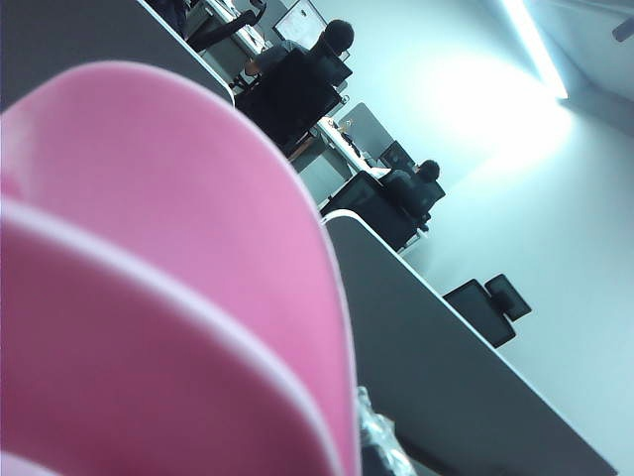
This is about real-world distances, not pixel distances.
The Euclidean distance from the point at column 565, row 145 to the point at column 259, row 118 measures 8.5 ft.
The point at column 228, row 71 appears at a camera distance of 11.5 ft.
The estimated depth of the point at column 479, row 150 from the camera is 14.6 ft.
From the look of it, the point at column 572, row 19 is 11.9 ft from the camera.
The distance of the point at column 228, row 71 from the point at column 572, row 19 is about 9.1 ft.
